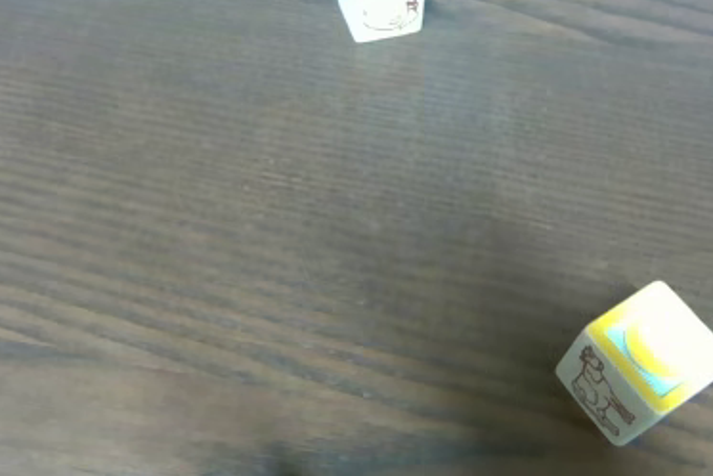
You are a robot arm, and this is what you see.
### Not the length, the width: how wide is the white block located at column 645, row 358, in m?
0.041 m.

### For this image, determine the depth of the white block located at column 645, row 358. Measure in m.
0.162 m.

